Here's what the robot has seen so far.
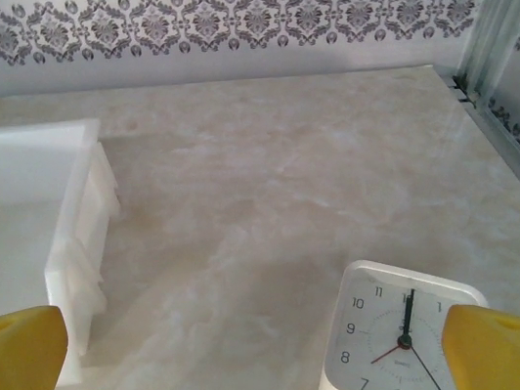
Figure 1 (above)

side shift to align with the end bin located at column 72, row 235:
11 centimetres left
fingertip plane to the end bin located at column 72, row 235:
12 centimetres
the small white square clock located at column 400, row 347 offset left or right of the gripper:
8 centimetres right
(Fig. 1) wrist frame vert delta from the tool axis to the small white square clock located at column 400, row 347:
11 centimetres down
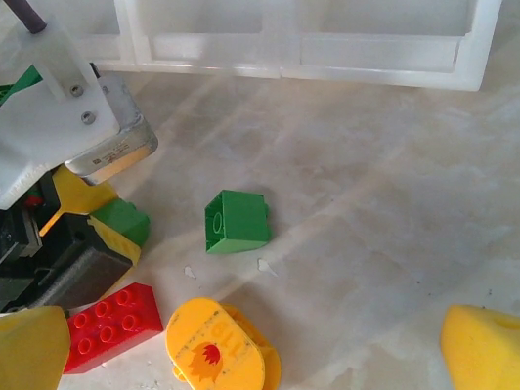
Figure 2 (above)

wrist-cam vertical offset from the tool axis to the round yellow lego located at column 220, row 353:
9 centimetres down
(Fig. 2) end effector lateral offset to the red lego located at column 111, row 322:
9 centimetres left
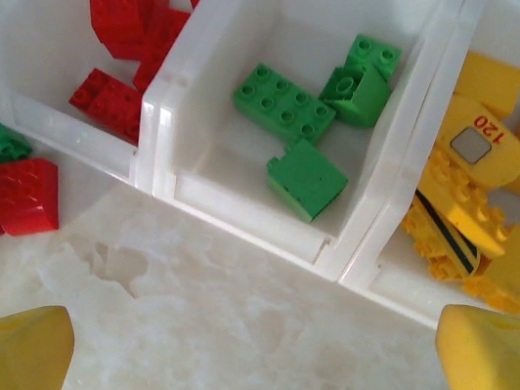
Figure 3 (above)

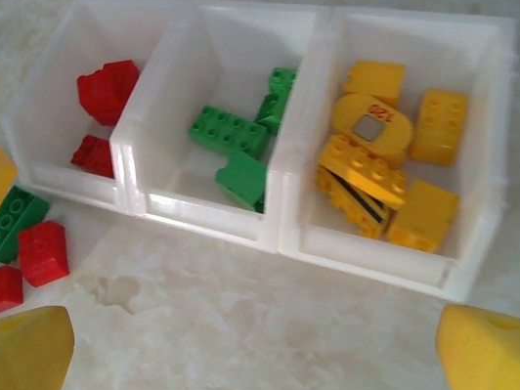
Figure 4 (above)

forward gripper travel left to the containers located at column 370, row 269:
13 centimetres
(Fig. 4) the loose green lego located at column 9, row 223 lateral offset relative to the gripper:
22 centimetres left
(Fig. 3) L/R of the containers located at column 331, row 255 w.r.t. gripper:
right
